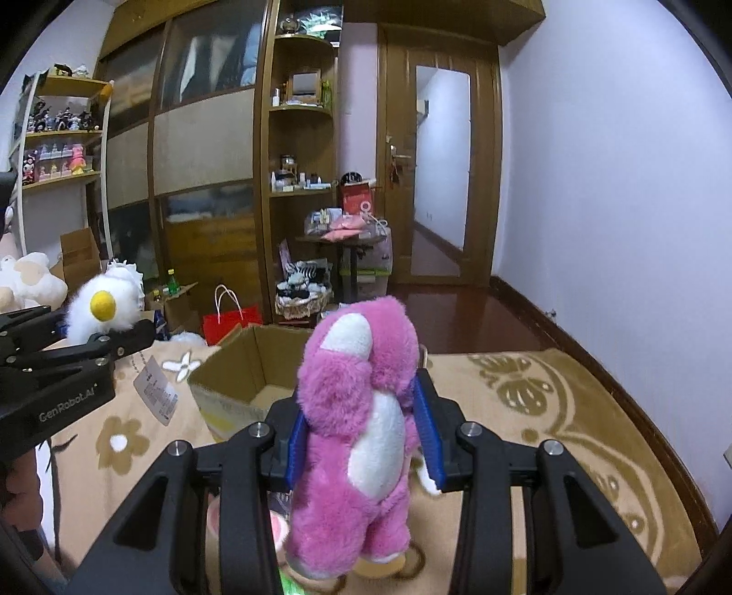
(1) Has the spot at (291, 452) got more than 10 centimeters of space between it and the camera?
(A) No (B) Yes
Solution: A
(2) For the spot at (501, 357) and the spot at (277, 306), whose distance to the camera is larger?
(A) the spot at (277, 306) (B) the spot at (501, 357)
Solution: A
(3) Range to the spot at (208, 312)?
(A) 77 centimeters (B) 152 centimeters (C) 303 centimeters (D) 38 centimeters
Solution: B
(4) Is it the case that the spot at (507, 471) is closer to the camera than the spot at (292, 86)?
(A) Yes (B) No
Solution: A
(5) The spot at (541, 292) — depth?
(A) 149 centimeters (B) 281 centimeters (C) 531 centimeters
Solution: A
(6) How far would I have to move to get from the spot at (501, 357) to the spot at (291, 452) in a straight line?
(A) 50 centimeters (B) 79 centimeters
Solution: A
(7) need distance the spot at (277, 306) to the spot at (292, 86)
(A) 183 centimeters (B) 81 centimeters (C) 54 centimeters (D) 122 centimeters
Solution: D
